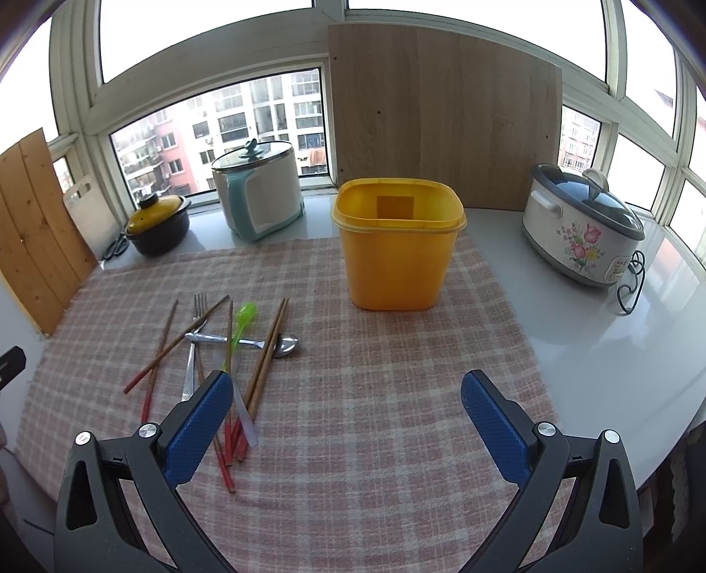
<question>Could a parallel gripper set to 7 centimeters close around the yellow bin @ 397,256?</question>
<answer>Nope.</answer>
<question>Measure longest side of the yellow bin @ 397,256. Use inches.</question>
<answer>6.8 inches.</answer>
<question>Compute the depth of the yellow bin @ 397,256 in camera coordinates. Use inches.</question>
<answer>11.0 inches.</answer>
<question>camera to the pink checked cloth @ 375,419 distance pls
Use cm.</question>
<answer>25.5 centimeters.</answer>
